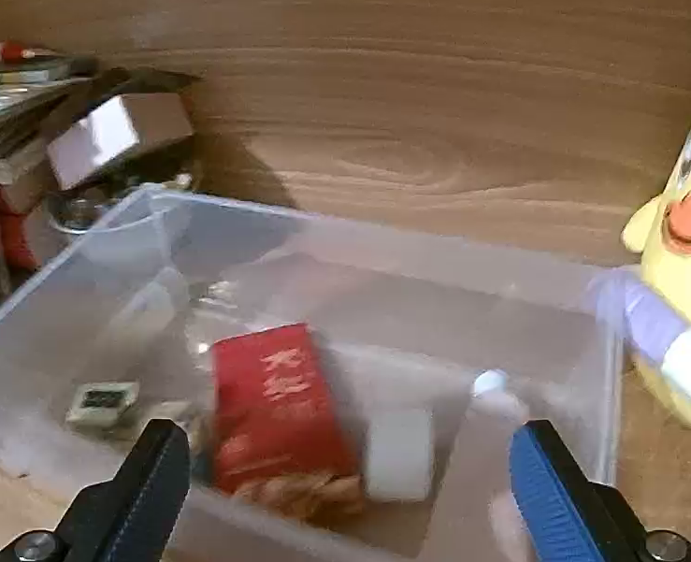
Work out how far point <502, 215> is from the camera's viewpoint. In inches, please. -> About 14.4 in
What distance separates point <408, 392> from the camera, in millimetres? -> About 288 mm
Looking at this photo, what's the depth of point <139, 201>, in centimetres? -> About 30.7 cm
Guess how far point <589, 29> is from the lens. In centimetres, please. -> About 27.8 cm
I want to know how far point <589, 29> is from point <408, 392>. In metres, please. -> About 0.222 m
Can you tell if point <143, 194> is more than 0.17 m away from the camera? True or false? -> True
